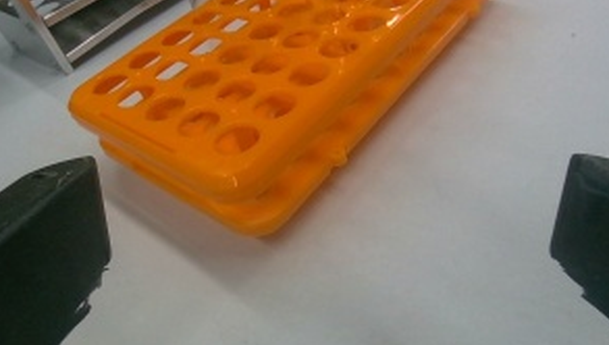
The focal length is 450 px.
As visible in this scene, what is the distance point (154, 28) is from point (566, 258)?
1.179 ft

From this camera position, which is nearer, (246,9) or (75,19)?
(246,9)

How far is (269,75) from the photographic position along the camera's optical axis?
195mm

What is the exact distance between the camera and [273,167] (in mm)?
164

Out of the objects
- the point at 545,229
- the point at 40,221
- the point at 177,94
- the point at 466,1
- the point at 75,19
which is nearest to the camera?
the point at 40,221

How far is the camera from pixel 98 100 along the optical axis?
207 millimetres

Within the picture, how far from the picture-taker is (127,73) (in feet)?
0.72

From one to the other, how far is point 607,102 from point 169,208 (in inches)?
8.54

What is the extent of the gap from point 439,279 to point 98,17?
32.0cm

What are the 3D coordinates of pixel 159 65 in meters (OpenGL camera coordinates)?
(-0.071, 0.052, -0.220)

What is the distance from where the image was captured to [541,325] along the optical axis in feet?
0.49

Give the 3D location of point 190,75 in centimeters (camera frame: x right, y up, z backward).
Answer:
(-5.3, 4.5, -20.9)

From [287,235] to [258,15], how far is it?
0.12 meters

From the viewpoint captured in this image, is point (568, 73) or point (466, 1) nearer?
point (568, 73)

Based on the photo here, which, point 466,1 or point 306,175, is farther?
point 466,1

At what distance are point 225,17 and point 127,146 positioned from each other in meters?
0.10

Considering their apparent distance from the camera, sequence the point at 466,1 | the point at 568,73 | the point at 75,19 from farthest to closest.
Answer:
the point at 75,19, the point at 466,1, the point at 568,73

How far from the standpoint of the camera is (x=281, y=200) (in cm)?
17.9

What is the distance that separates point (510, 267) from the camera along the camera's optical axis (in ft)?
0.55

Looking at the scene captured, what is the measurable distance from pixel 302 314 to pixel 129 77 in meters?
0.14

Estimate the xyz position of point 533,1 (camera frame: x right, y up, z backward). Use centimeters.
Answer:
(14.7, 11.1, -29.2)

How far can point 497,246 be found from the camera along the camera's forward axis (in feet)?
0.57

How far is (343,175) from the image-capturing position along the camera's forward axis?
0.21 m
